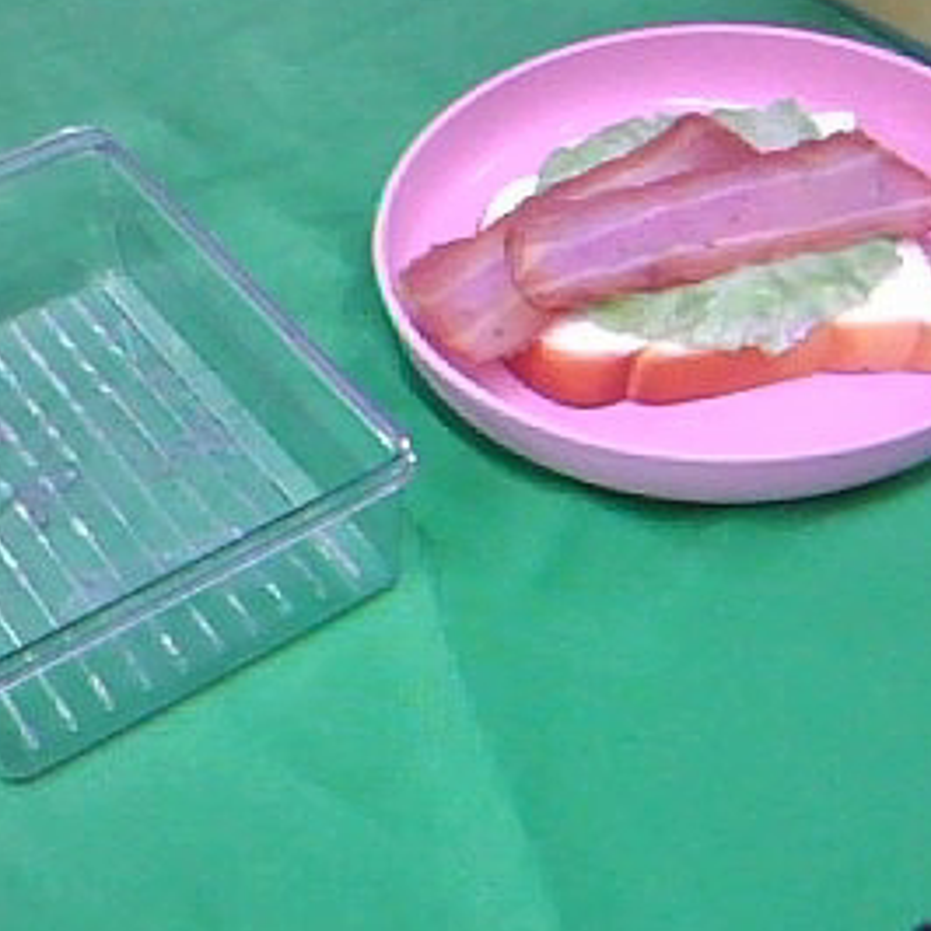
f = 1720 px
How far is the bent reddish-brown bacon strip @ (827, 190) from me, looking through this camera? A rough figure will do.
=> 53 cm
How far is the plate @ (806, 435) from me, looking through this camera? A rough figure will do.
=> 50 cm
What's the overall length of the bent reddish-brown bacon strip @ (827, 190)? A rough figure will do.
=> 13 cm
